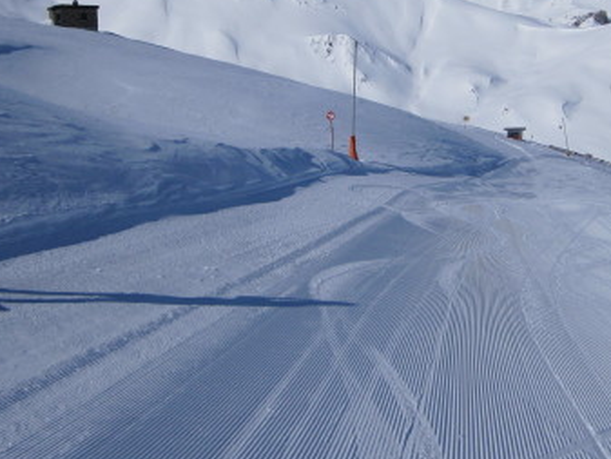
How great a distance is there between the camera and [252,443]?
3.73 metres

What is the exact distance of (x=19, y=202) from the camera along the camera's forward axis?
336 inches

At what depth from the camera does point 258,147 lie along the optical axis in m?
15.3

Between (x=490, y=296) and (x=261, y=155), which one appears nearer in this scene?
(x=490, y=296)

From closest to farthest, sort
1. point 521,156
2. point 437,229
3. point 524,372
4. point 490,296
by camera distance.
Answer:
point 524,372, point 490,296, point 437,229, point 521,156

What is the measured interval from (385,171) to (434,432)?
14110 millimetres

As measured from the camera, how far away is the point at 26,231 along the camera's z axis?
7.92m

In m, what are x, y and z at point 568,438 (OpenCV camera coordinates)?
(1.65, 1.30, 3.64)

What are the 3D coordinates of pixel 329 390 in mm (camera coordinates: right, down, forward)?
(192, 1109, 4304)

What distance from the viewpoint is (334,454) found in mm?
3597

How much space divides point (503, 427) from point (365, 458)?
3.09ft

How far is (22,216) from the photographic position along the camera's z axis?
26.8 feet

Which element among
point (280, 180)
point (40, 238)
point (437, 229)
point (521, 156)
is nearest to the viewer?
point (40, 238)

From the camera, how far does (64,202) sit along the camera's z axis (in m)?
8.93

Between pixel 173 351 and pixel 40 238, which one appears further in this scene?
pixel 40 238

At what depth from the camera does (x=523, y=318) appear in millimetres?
5699

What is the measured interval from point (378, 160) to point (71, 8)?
3065 centimetres

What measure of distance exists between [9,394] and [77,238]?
4174 mm

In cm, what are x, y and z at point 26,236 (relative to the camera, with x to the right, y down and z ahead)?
(-330, 3, 783)

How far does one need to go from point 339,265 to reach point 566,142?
6442 centimetres

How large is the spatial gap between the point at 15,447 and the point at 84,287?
2803 millimetres

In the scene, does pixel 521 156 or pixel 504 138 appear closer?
pixel 521 156

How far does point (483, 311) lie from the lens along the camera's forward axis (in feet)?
19.4
